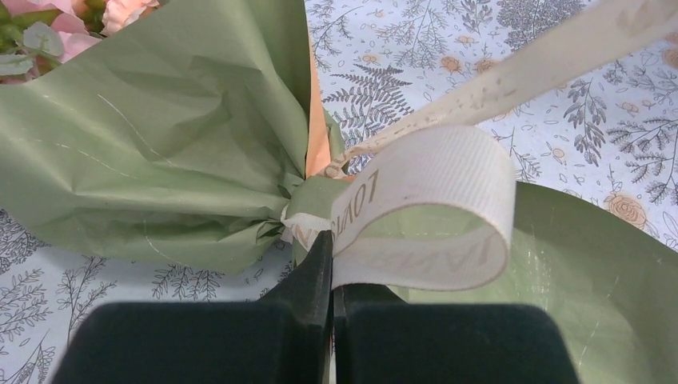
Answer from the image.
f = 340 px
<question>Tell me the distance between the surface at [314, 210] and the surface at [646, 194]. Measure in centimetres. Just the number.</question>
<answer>26.9</answer>
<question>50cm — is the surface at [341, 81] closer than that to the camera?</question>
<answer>Yes.</answer>
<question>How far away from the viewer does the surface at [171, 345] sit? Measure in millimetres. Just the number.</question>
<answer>31</answer>
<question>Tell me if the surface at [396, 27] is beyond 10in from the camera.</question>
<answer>Yes.</answer>
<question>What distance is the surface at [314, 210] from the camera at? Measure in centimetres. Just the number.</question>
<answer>17.2</answer>
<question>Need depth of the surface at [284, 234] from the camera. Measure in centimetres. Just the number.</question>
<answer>19.4</answer>
